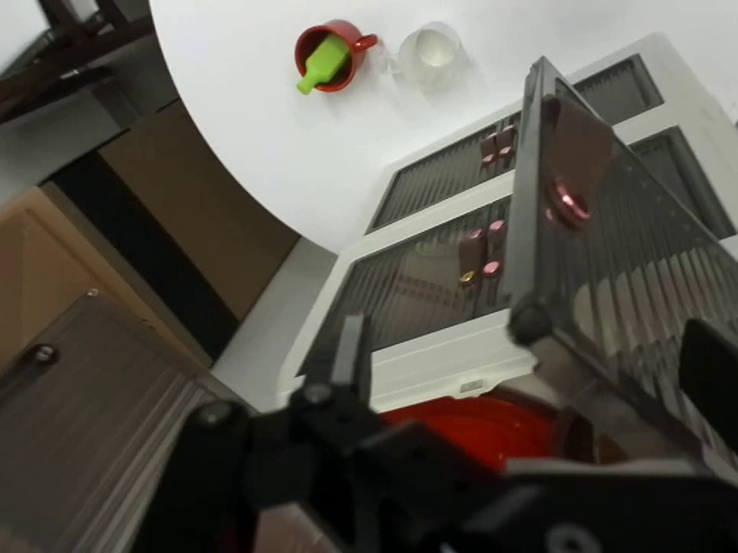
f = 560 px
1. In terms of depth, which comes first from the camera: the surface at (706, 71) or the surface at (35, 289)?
surface at (706, 71)
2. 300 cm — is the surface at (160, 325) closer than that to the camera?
yes
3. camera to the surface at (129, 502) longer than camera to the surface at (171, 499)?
yes
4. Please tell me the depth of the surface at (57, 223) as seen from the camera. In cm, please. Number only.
129.3
